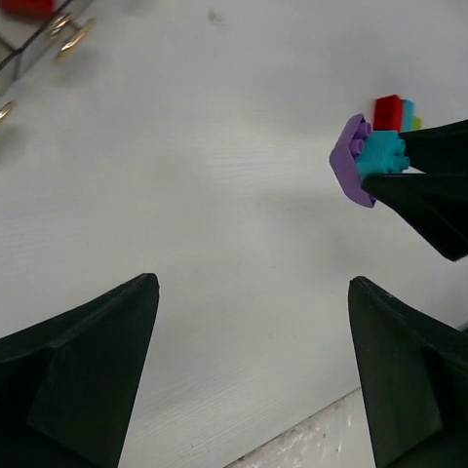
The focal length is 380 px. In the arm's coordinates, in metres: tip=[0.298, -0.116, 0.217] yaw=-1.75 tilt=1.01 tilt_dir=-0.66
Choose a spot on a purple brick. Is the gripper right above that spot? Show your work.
Purple brick: at (349, 146)
Spot straight below the gripper: (113, 253)
Error right in the picture ≈ 0.108 m
Error up in the picture ≈ 0.076 m
Picture right, in the arm's axes = (cos(yaw), sin(yaw)) = (cos(-1.75), sin(-1.75)) = (-0.178, -0.984)
Picture up, in the arm's axes = (-sin(yaw), cos(yaw)) = (0.984, -0.178)
Move = error right × picture right + error up × picture up = 0.108 × (-0.178, -0.984) + 0.076 × (0.984, -0.178) = (0.056, -0.120) m
New position = tip + move = (0.298, -0.116) + (0.056, -0.120) = (0.354, -0.236) m
Distance to move = √(0.056² + (-0.120)²) = 0.132 m
Lined up (within 0.02 m)? 0.132 ≥ 0.02, so no
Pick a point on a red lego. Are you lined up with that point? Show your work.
Red lego: at (388, 107)
Spot straight below the gripper: (113, 253)
Error right in the picture ≈ 0.309 m
Error up in the picture ≈ 0.168 m
Picture right, in the arm's axes = (cos(yaw), sin(yaw)) = (cos(-1.75), sin(-1.75)) = (-0.178, -0.984)
Picture up, in the arm's axes = (-sin(yaw), cos(yaw)) = (0.984, -0.178)
Move = error right × picture right + error up × picture up = 0.309 × (-0.178, -0.984) + 0.168 × (0.984, -0.178) = (0.110, -0.334) m
New position = tip + move = (0.298, -0.116) + (0.110, -0.334) = (0.408, -0.450) m
Distance to move = √(0.110² + (-0.334)²) = 0.352 m
Lined up (within 0.02 m)? 0.352 ≥ 0.02, so no
